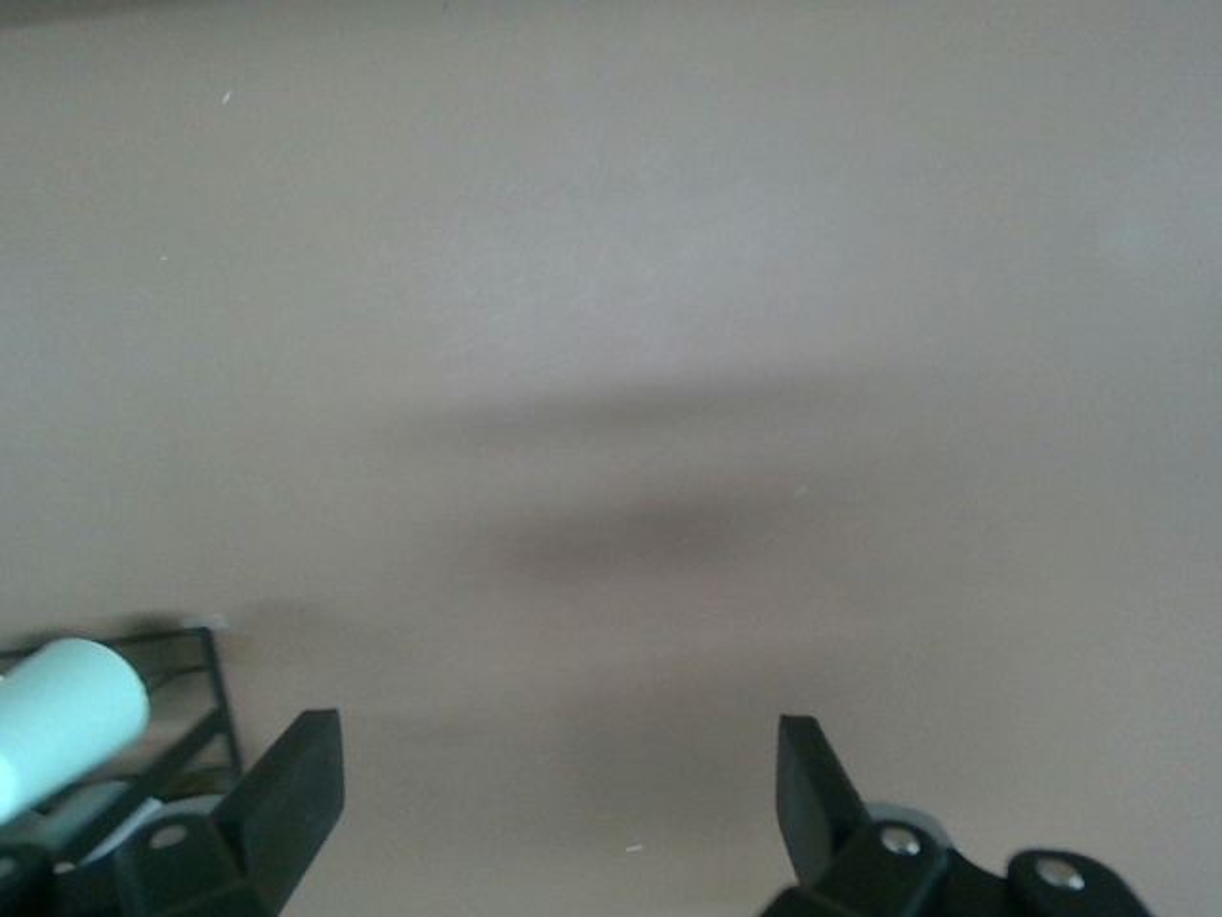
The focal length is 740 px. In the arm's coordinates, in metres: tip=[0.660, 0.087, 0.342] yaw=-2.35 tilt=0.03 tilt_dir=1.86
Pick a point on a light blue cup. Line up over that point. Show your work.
Light blue cup: pixel (73, 702)
Where the gripper would land: (603, 474)
Error right in the image ~ -0.295 m
Error up in the image ~ -0.107 m
Image right, in the arm's axes = (cos(yaw), sin(yaw)) = (cos(-2.35), sin(-2.35)) = (-0.703, -0.711)
Image up, in the arm's axes = (-sin(yaw), cos(yaw)) = (0.711, -0.703)
Move = error right * image right + error up * image up = -0.295 * (-0.703, -0.711) + (-0.107) * (0.711, -0.703) = (0.131, 0.285) m
Target = tip + move = (0.660, 0.087) + (0.131, 0.285) = (0.791, 0.372) m
Distance to move = sqrt(0.131**2 + 0.285**2) = 0.314 m
Already lined up (within 0.02 m)? 0.314 >= 0.02, so no
